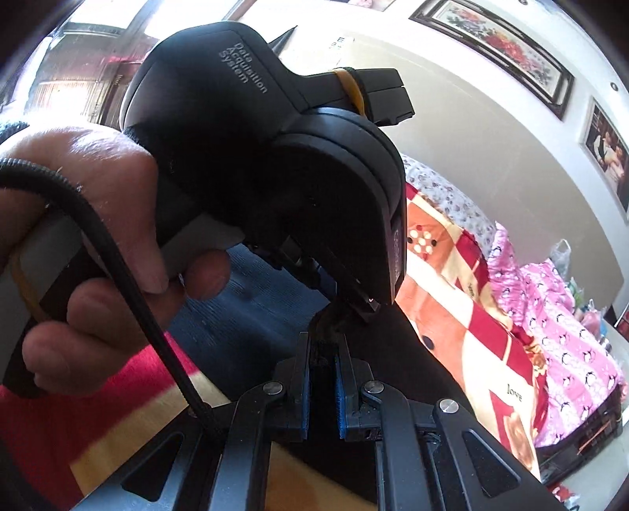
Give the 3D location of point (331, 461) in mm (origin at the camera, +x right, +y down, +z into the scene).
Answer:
(9, 103, 108)

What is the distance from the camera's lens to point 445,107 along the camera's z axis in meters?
1.075

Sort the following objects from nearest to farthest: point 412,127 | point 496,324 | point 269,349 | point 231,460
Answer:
point 231,460 < point 269,349 < point 496,324 < point 412,127

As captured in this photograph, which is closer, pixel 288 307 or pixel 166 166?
pixel 166 166

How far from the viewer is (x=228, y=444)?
52 mm

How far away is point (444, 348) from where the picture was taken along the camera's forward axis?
0.339m

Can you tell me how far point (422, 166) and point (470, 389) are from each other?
1.102 m

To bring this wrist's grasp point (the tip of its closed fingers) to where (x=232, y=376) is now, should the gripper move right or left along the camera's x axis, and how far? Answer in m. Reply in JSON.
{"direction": "left", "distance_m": 0.051}

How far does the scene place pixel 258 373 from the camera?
0.136 metres

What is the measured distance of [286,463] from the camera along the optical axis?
0.347 ft

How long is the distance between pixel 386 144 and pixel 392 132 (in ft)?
5.041

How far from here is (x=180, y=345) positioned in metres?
0.126

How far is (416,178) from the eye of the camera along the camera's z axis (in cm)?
102.9

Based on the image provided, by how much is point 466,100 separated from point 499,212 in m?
0.757

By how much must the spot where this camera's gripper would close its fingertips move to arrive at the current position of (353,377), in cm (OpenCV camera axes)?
(1.3, 0.2, -4.2)

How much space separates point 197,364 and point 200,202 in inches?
3.91

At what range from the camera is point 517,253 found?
1.145 metres

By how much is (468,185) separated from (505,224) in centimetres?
34.0

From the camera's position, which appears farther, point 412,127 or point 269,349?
point 412,127

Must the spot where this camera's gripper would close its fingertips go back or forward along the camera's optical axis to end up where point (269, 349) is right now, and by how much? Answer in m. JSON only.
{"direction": "forward", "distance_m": 0.021}

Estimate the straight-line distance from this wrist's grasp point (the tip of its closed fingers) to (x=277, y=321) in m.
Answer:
0.051

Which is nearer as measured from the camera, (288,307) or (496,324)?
(288,307)

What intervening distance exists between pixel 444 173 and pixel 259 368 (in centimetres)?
150.2

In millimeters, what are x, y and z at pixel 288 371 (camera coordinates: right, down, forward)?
(-11, 38, 93)

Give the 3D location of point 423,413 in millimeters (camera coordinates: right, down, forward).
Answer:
(37, 47, 69)

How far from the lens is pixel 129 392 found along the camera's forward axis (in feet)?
0.288

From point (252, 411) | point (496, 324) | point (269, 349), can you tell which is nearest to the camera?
point (252, 411)
